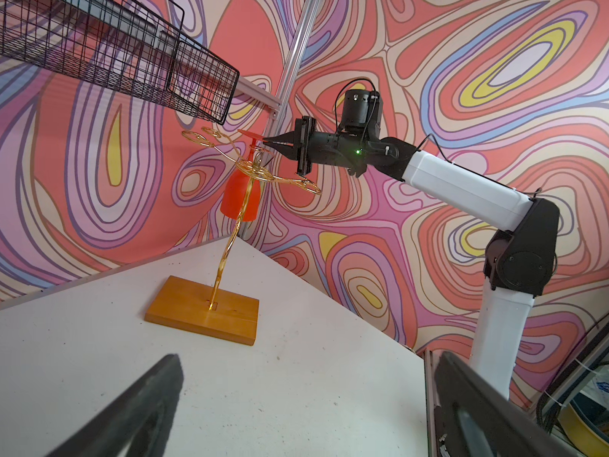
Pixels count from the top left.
From the lens, the surface at <249, 371> is about 48.3 cm away.
The camera's distance to the surface at <201, 151> comes out to 68.0 cm.
In this image, the surface at <480, 147> is behind the surface at <139, 140> by roughly 11.4 cm.
The estimated depth of the surface at <509, 268> from the camera is 37.1 cm.
The depth of the surface at <573, 304> is 61.5 cm.
